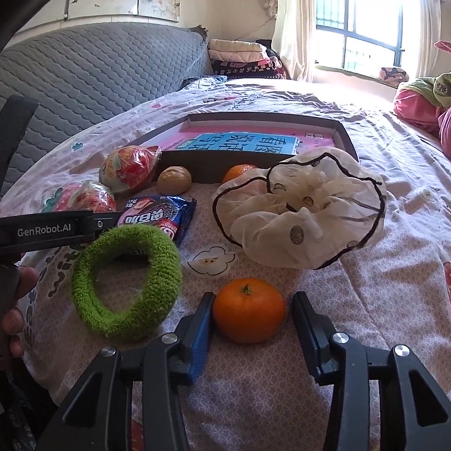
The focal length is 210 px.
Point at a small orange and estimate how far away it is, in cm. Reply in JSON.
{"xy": [249, 309], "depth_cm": 9.6}
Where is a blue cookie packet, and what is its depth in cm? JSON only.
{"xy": [157, 216], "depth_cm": 14.5}
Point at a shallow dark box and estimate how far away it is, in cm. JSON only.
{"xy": [202, 166], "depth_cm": 19.9}
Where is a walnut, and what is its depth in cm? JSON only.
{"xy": [174, 179], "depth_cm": 17.7}
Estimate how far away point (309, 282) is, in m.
0.128
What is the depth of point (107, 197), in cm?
14.7
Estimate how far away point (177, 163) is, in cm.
20.2
